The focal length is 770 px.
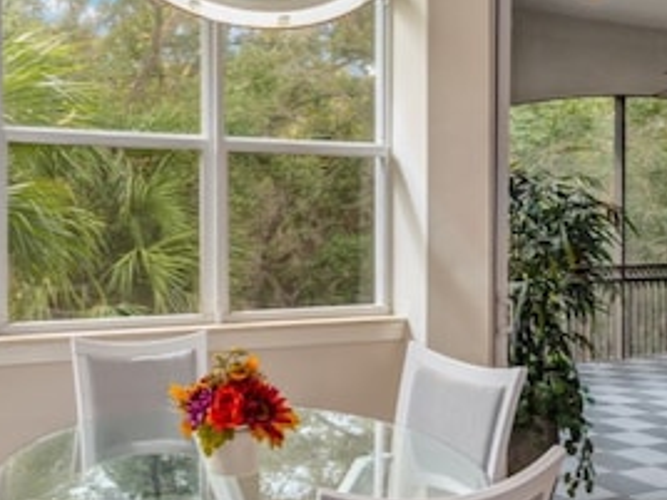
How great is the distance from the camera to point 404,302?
12.0 feet

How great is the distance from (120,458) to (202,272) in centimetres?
128

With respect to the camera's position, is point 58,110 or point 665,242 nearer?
point 58,110

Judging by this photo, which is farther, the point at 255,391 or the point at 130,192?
the point at 130,192

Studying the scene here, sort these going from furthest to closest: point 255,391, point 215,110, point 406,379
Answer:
point 215,110 → point 406,379 → point 255,391

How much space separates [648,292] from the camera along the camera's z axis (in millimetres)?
3456

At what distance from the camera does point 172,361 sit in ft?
8.57

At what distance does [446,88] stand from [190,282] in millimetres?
1390

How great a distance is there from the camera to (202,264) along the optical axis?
326cm

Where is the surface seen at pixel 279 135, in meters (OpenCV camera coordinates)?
(-0.26, -0.52, 3.45)

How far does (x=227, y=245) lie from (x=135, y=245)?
41 centimetres

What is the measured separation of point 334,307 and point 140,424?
143 cm

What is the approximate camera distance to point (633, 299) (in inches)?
137

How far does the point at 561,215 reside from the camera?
3.49 meters

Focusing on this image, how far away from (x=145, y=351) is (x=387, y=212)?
1.52 meters

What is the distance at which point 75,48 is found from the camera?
2.94 metres

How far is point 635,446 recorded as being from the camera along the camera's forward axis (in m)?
3.54

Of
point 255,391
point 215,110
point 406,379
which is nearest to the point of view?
point 255,391

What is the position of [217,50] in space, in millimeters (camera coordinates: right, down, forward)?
(-506, -853, 3235)

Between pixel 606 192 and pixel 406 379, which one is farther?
pixel 606 192

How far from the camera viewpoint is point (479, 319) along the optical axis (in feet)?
11.3

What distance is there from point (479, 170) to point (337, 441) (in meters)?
1.58

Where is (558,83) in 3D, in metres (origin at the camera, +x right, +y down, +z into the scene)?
(0.96, -0.73, 3.52)
